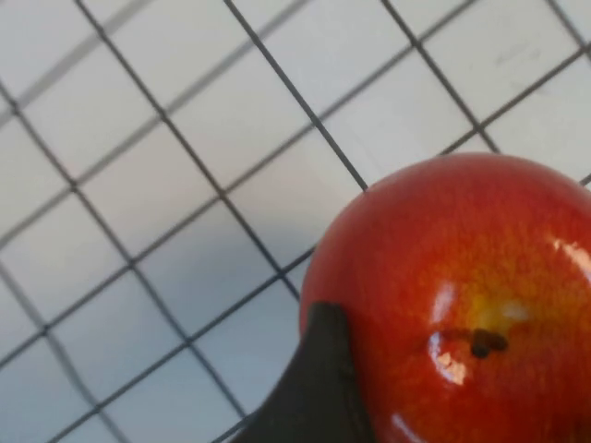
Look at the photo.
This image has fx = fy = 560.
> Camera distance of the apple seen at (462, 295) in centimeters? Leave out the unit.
9.7
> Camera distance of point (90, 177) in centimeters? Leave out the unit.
24.3
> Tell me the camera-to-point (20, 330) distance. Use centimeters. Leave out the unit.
25.0
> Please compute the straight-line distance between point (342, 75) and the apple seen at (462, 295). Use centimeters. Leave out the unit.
15.1
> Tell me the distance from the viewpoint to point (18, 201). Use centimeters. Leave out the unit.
24.7
